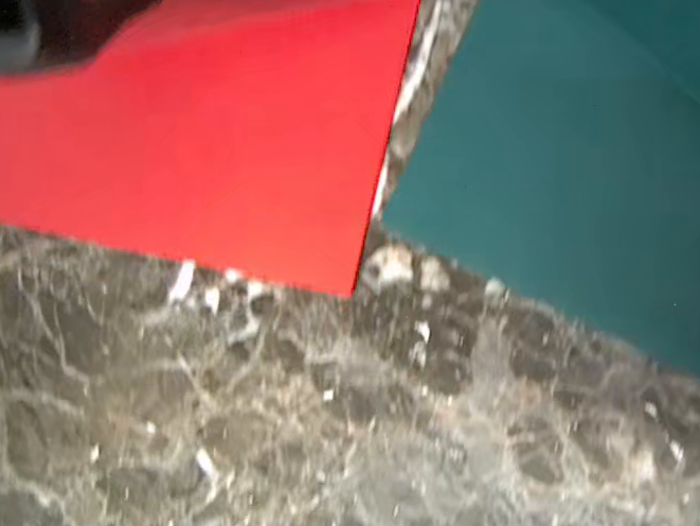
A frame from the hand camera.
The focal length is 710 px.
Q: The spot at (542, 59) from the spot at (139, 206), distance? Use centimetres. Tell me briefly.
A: Estimated: 15.0 cm.
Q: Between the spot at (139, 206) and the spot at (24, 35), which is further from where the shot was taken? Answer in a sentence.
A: The spot at (139, 206) sits farther back.
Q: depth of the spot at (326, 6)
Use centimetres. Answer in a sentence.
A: It's about 25.6 cm away.
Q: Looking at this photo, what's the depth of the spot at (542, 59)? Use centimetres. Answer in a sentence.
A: Its depth is about 21.4 cm.
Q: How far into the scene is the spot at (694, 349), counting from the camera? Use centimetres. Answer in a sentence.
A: I'd estimate 17.8 cm.
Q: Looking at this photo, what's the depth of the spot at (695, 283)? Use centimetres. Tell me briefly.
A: Approximately 18.0 cm.
